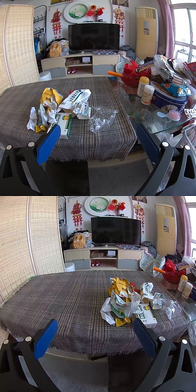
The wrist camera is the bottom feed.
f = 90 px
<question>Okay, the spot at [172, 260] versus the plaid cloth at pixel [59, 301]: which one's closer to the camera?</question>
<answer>The plaid cloth at pixel [59, 301].</answer>
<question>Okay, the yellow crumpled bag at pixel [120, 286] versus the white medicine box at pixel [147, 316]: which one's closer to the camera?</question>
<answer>The white medicine box.</answer>
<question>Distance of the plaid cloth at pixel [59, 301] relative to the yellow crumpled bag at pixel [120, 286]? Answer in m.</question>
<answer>0.258 m.</answer>
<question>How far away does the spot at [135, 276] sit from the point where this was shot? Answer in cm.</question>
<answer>58.1 cm.</answer>
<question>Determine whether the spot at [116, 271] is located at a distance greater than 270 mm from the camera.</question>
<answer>Yes.</answer>
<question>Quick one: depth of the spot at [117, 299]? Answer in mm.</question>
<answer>307 mm.</answer>
